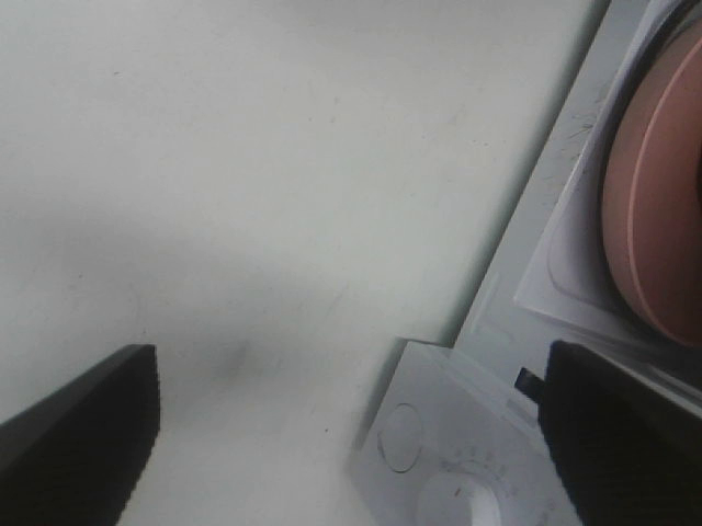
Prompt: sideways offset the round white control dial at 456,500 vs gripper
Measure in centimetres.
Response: 4.9 cm to the right

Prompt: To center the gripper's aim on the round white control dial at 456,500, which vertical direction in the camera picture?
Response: down

